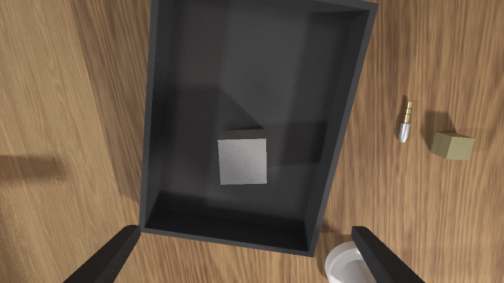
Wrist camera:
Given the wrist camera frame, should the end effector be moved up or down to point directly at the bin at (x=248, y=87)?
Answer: up
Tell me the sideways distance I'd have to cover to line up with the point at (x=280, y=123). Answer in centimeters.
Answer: 4.5 cm to the right
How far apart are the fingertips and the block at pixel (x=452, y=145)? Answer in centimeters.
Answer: 34.2 cm
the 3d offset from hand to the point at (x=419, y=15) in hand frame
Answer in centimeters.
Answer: 21.4 cm to the right, 12.7 cm up, 25.3 cm forward
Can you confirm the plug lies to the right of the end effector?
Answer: yep
